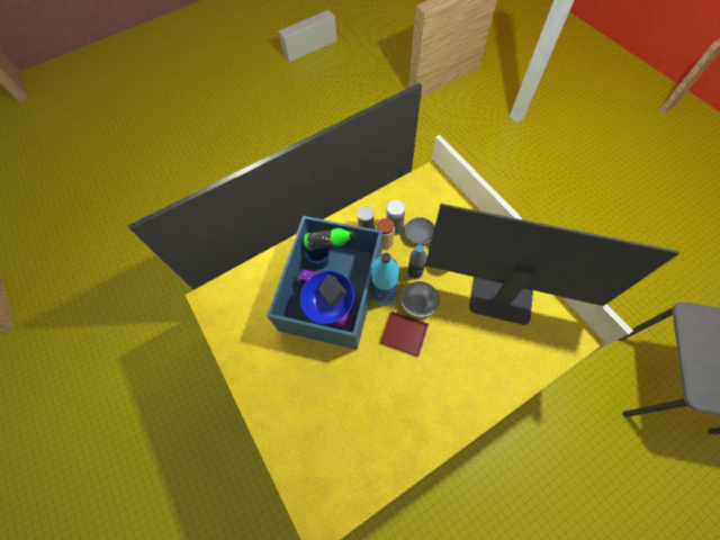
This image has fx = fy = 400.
The scene depth at the jar @ [386, 232] is one hundred forty-eight centimetres.
The z-distance from the camera to the bowl @ [321, 304] is one hundred forty-one centimetres.
Relative to the camera, the tray @ [404, 333] is deeper than the monitor @ [538, 257] by twenty-six centimetres.
In this image, the depth of the spot at [567, 312] is roughly one hundred forty-five centimetres.
